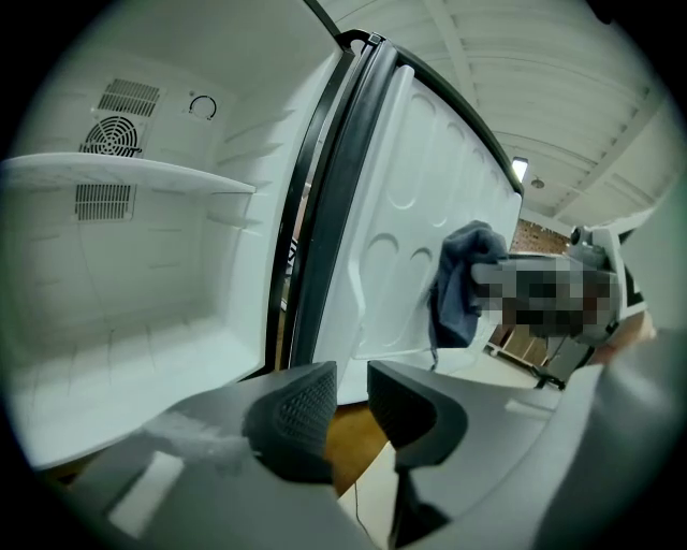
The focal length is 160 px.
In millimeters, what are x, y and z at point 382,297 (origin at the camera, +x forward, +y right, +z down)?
(193, 40, 21)

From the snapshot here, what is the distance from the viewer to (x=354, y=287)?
0.128 meters

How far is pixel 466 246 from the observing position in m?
0.132

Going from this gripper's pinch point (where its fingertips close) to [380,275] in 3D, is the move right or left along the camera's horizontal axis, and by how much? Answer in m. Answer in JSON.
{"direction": "right", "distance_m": 0.027}

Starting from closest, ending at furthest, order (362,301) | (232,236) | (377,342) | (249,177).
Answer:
1. (362,301)
2. (249,177)
3. (232,236)
4. (377,342)

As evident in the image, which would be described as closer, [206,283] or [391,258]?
[391,258]

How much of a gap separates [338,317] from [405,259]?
10.3cm

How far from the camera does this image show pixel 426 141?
140 mm

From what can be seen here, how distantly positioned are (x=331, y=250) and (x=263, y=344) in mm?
150

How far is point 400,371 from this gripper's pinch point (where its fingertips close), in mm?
32

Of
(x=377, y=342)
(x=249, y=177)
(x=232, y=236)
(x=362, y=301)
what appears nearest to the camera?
(x=362, y=301)

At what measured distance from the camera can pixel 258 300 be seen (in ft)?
0.545

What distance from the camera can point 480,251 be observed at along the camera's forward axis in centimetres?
12.1

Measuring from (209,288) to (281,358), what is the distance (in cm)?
17.4

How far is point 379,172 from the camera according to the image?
0.386 ft

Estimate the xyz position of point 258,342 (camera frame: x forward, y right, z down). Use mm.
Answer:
(182, -116, 79)

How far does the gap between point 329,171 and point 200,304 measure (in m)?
0.312

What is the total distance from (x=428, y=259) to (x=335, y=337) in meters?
0.151

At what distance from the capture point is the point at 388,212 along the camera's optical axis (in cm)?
15.6

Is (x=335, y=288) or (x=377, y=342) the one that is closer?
(x=335, y=288)

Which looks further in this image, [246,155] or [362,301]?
[246,155]

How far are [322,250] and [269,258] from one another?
5.9cm

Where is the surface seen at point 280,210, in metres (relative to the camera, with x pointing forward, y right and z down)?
(0.142, -0.066, -0.067)

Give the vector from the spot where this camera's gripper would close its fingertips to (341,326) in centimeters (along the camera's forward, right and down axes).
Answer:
(2.9, -1.5, -1.3)

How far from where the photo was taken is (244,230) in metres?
0.157

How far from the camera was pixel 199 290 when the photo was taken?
9.68 inches

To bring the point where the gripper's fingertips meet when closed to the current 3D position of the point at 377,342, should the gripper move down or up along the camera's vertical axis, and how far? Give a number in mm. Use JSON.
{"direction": "down", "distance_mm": 35}
